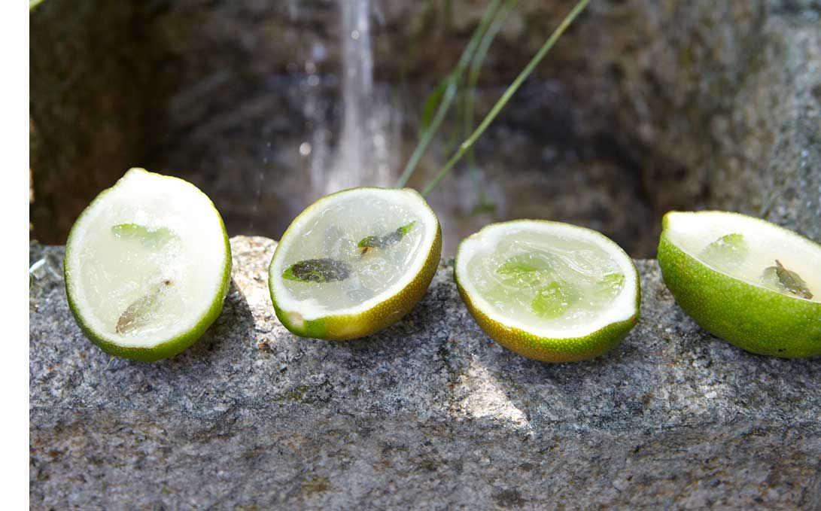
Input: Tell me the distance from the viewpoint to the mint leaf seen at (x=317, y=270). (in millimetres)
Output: About 355 mm.
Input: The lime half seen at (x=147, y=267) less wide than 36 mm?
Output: No.
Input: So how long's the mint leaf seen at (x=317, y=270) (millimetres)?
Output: About 21 mm.
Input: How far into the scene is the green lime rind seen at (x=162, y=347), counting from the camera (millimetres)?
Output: About 341 mm.
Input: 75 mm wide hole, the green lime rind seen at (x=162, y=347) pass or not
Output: Yes.
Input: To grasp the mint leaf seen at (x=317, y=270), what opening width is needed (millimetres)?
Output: About 7 mm.
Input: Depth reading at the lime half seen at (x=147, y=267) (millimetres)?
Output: About 357 mm.
